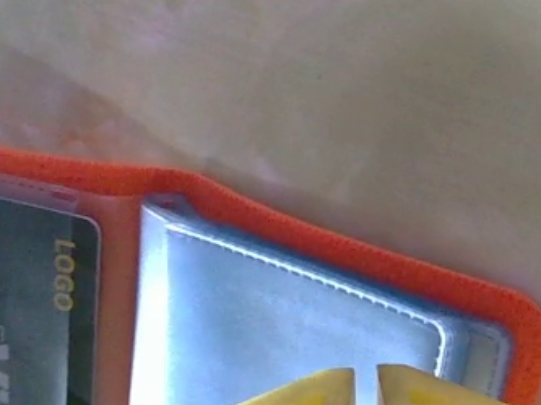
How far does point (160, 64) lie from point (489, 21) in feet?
0.211

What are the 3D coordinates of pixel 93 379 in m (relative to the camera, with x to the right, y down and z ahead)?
(-0.035, 0.035, 0.136)

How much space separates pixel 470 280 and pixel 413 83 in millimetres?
32

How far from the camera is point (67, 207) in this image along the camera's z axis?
0.124 meters

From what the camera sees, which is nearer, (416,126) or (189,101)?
(416,126)

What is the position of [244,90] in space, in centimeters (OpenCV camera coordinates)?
(-0.4, -2.0, 11.4)

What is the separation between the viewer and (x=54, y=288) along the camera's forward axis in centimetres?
13.1

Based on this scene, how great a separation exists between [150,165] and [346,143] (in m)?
0.046

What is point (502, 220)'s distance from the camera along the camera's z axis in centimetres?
9.2

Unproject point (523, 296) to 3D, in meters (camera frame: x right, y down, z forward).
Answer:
(0.038, 0.014, 0.094)

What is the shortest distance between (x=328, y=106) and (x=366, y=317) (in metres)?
0.035

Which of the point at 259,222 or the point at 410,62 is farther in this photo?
the point at 259,222

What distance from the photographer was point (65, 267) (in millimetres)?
129

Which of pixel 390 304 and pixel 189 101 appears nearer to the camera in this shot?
pixel 390 304

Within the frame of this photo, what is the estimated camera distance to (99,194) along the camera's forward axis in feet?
0.403

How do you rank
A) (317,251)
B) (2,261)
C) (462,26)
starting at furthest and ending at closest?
(2,261) → (317,251) → (462,26)

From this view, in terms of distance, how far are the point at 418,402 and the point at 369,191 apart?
0.122 ft

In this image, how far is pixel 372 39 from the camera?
0.317ft

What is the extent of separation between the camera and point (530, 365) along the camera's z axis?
9.4cm

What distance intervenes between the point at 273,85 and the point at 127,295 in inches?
1.98

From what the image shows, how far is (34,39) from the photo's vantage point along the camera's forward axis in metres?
0.142

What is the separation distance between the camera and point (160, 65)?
0.124 meters

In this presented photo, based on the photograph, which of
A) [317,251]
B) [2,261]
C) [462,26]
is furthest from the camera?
[2,261]
